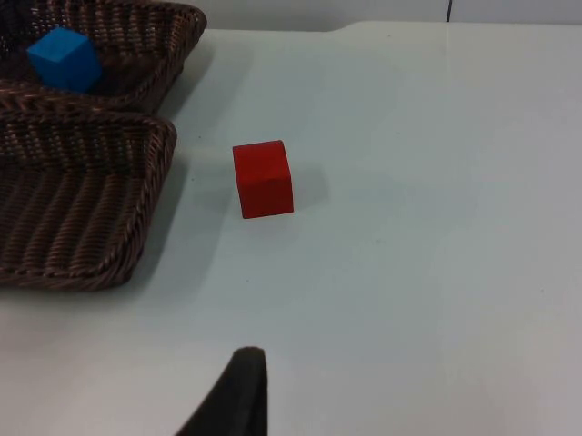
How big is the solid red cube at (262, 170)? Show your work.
Physical size ≈ 6.5 cm
Edges: (259, 144), (268, 214)
Apparent size = sqrt((268 - 259)^2 + (214 - 144)^2) = 71 px
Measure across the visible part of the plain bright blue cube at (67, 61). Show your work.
Physical size ≈ 6.6 cm
Edges: (41, 77), (92, 46)
Apparent size = sqrt((92 - 41)^2 + (77 - 46)^2) = 60 px
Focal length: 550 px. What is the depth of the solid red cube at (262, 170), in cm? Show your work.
Distance = focal length * physical size / apparent size = 550 * 6.5 / 71 = 50.4 cm
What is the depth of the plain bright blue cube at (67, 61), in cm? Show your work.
Distance = focal length * physical size / apparent size = 550 * 6.6 / 60 = 60.5 cm
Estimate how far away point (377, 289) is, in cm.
45.8
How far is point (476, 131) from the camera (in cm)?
57.8
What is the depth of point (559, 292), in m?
0.45
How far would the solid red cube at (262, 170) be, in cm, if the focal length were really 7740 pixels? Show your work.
Distance = focal length * physical size / apparent size = 7740 * 6.5 / 71 = 708.6 cm
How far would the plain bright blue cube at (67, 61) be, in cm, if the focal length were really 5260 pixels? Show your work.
Distance = focal length * physical size / apparent size = 5260 * 6.6 / 60 = 578.6 cm
